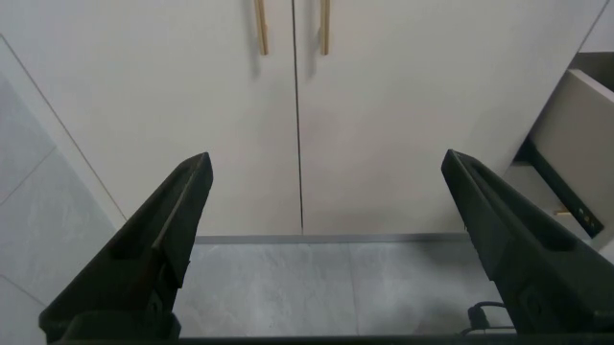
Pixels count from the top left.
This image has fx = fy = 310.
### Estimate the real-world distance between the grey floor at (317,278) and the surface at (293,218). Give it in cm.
My estimate is 19.1 cm.

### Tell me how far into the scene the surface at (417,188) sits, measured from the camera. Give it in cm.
Its depth is about 64.1 cm.

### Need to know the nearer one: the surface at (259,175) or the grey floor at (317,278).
The surface at (259,175), I think.

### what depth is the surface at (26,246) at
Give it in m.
Somewhere near 0.509 m.

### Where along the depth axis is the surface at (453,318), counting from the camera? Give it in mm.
709 mm or so.

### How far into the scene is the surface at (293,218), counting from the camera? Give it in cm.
About 70.8 cm.

